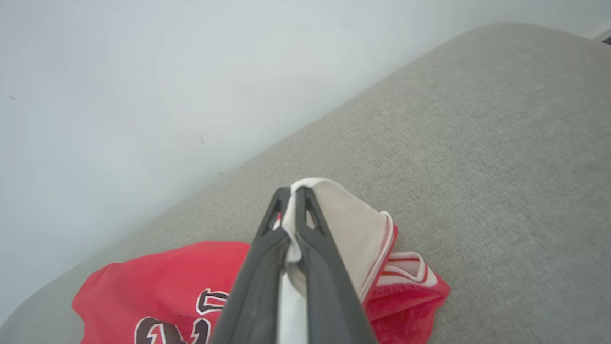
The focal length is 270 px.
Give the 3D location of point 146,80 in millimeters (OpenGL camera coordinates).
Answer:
(-267, 153, -455)

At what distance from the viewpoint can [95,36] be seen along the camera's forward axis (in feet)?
1.328

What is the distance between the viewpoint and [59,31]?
15.38 inches

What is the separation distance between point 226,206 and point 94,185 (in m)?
0.401

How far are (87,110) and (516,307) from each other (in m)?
0.621

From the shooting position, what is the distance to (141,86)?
0.460 metres

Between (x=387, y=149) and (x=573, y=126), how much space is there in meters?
0.143

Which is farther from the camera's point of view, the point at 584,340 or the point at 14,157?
the point at 14,157

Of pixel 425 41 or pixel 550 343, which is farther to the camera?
pixel 425 41

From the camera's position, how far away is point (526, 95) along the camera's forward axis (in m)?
0.243

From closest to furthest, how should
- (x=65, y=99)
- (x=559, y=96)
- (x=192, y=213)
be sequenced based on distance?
(x=559, y=96), (x=192, y=213), (x=65, y=99)

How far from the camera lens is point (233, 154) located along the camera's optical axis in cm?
57.4

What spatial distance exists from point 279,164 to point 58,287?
1.529 ft

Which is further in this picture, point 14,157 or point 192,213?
point 14,157

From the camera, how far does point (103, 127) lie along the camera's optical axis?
0.487 m

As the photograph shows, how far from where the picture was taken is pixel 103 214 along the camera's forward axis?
60.0 centimetres

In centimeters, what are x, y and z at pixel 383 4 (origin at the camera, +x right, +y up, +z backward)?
(12.9, 27.5, -45.6)

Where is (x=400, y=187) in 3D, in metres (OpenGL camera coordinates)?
(0.083, -0.013, -0.236)

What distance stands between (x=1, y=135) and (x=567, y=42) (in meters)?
0.833

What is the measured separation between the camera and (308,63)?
49.0cm

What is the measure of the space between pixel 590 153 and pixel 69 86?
65.3 cm

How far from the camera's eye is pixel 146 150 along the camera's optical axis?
52.9 cm

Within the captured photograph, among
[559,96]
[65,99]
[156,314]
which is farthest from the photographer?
[65,99]
